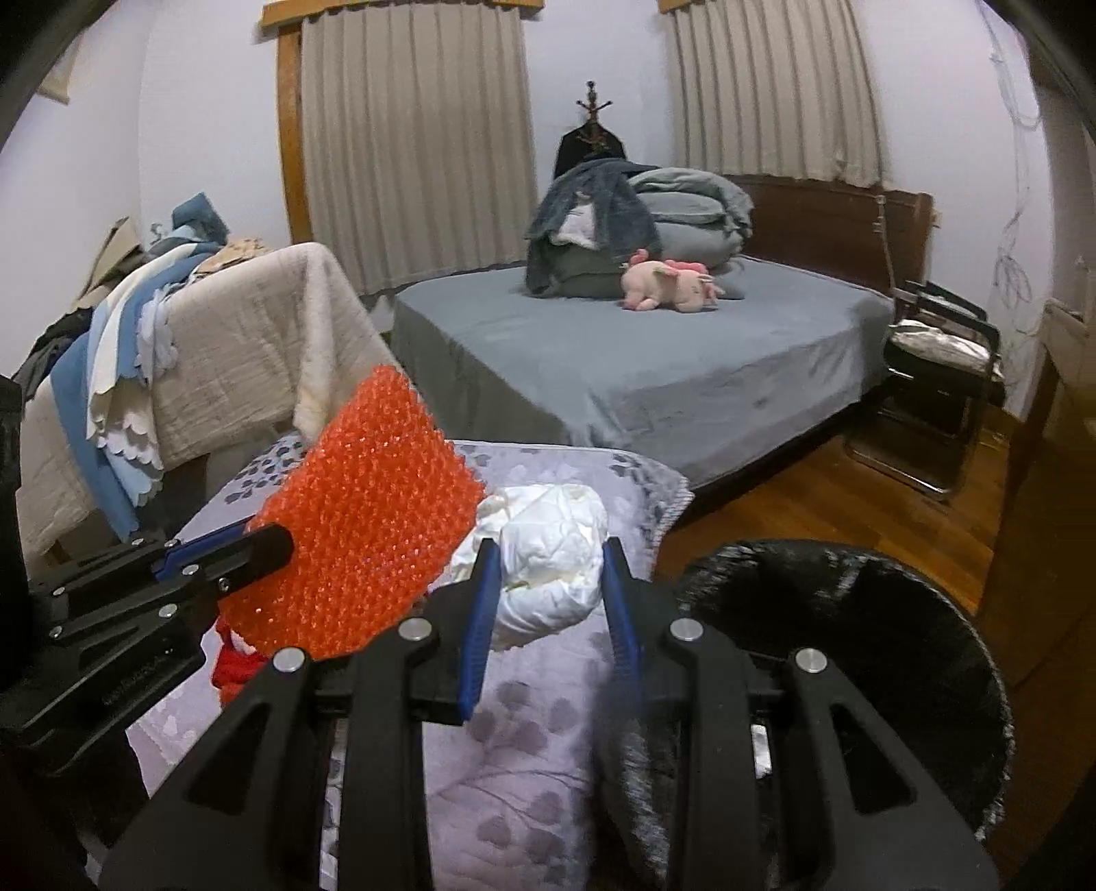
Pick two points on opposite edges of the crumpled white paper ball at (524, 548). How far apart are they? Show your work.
Real span ≈ 4.6 cm
Edge pixels: (485, 500), (583, 619)
Span in pixels = sqrt((583 - 485)^2 + (619 - 500)^2) = 154 px
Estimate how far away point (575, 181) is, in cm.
128.6
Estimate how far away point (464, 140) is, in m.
2.043
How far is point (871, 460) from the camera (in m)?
1.167
